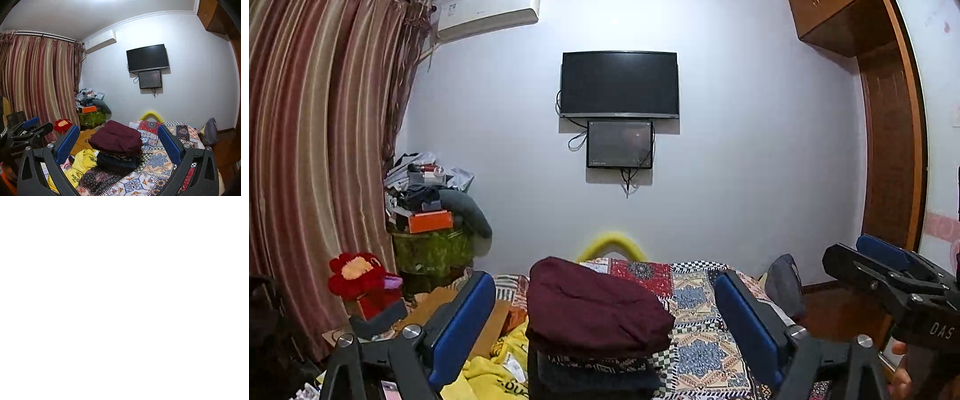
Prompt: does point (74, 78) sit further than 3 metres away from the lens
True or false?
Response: false

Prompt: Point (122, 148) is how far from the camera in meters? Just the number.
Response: 0.41

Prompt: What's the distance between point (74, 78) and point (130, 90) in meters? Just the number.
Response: 1.35

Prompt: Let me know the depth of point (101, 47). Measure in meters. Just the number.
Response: 1.88

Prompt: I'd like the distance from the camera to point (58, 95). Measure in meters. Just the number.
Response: 1.61

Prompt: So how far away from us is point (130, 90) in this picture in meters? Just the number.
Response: 1.72

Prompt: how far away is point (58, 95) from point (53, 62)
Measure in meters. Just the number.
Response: 0.74

